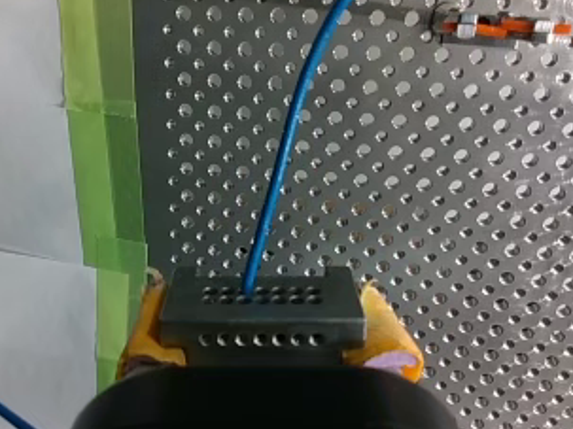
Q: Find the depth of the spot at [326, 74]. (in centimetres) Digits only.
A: 36.1
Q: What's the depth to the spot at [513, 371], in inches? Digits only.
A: 16.2
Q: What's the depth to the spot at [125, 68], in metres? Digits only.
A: 0.375
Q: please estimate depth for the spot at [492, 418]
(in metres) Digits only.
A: 0.429
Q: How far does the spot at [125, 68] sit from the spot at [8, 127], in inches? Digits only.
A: 4.0
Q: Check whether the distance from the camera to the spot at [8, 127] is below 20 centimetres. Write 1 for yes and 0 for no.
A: 0
